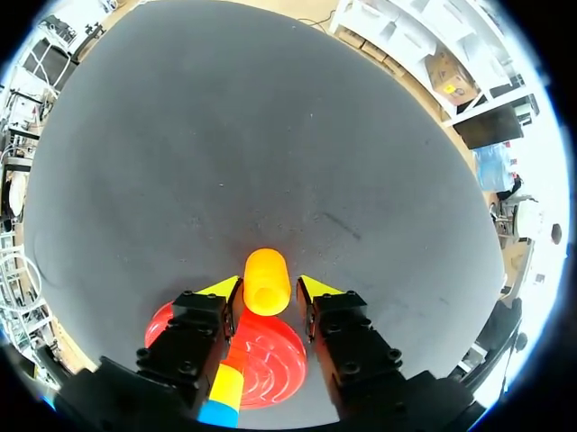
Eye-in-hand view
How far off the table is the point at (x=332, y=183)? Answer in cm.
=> approx. 0.0 cm
